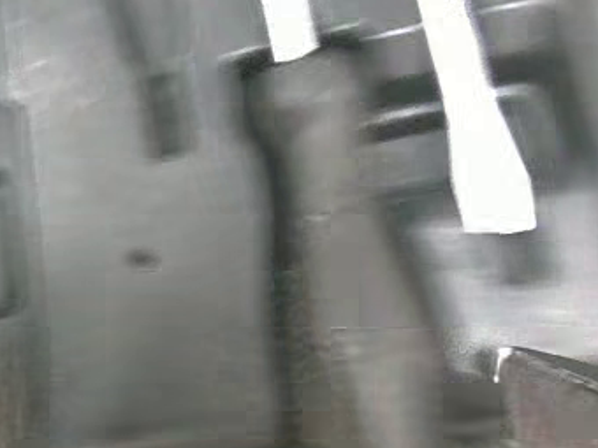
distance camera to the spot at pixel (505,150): 12.3 centimeters
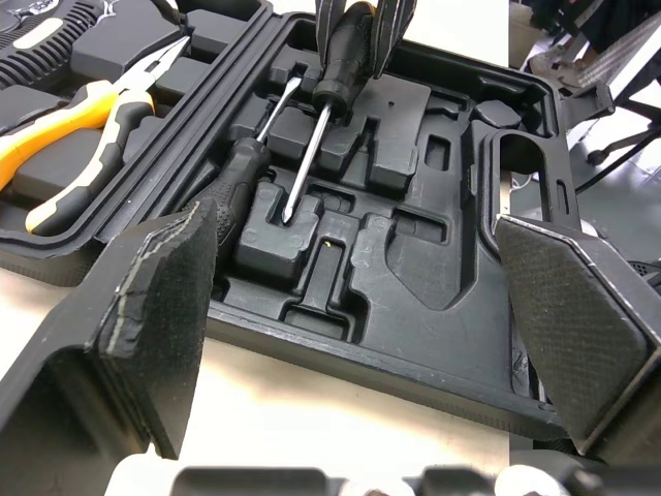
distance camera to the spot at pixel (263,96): 24.3 centimeters
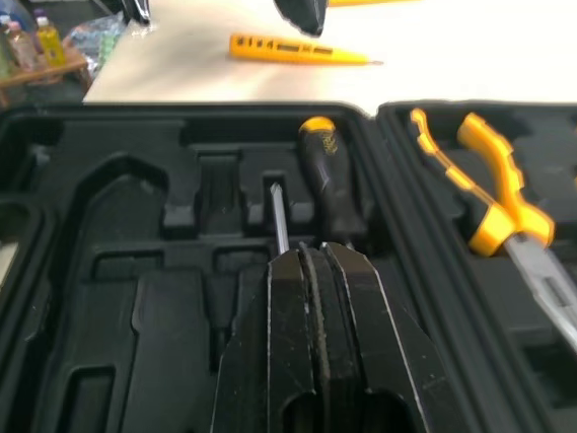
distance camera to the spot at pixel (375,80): 31.5 centimeters
